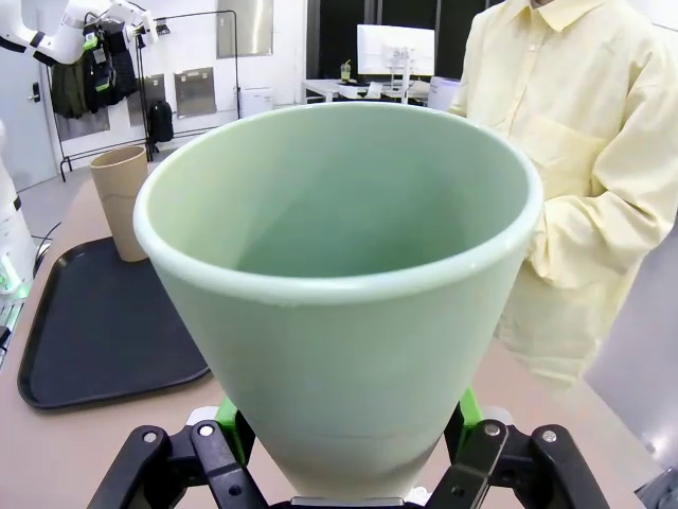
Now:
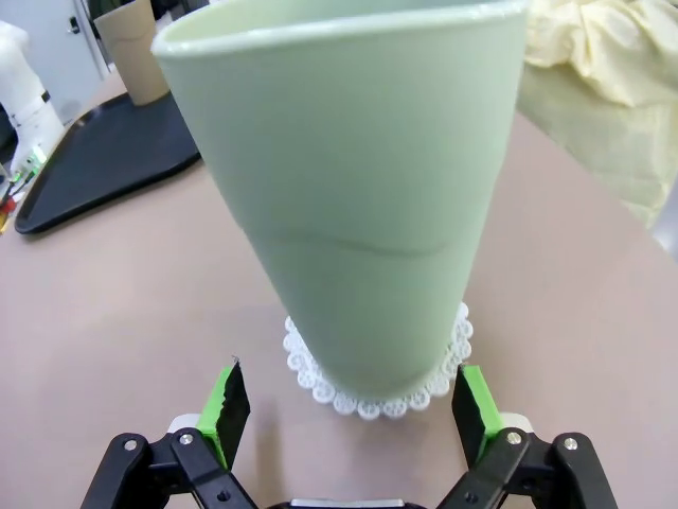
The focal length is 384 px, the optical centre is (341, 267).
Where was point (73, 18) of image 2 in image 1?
[36, 84]
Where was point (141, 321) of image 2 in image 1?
out of view
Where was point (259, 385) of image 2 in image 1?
out of view
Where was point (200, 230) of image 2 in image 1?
hidden
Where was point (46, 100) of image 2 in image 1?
[17, 206]
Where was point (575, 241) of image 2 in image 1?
hidden
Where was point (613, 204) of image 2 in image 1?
[559, 413]
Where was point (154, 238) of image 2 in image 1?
hidden
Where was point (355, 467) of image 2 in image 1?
out of view
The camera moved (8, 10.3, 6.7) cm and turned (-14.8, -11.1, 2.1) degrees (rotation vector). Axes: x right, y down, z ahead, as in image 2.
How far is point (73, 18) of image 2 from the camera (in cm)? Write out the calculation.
Same point in image 1: (36, 84)
Lens distortion: too large to triangulate
Depth ≈ 259.7 cm
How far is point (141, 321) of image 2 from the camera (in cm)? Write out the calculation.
Same point in image 1: out of view, so can't triangulate
Depth ≈ 22.0 cm
